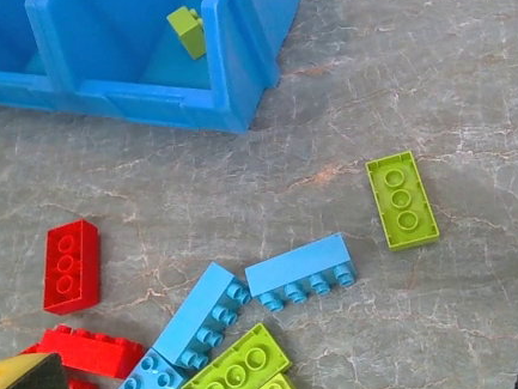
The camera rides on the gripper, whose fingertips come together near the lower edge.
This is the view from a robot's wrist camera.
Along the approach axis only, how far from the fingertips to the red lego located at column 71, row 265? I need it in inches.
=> It's 8.5 in.
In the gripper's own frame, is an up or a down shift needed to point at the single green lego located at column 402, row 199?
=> For pointing at the single green lego located at column 402, row 199, the required vertical shift in the gripper's own frame is down.
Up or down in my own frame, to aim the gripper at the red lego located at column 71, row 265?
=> To aim directly at the red lego located at column 71, row 265, the end effector must shift, in its own frame, down.
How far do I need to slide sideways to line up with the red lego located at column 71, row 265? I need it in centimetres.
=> Roughly 15.9 cm to the left for the red lego located at column 71, row 265.
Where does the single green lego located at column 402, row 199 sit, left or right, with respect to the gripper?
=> Right!
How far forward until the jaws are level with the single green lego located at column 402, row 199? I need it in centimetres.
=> 20.9 cm more.
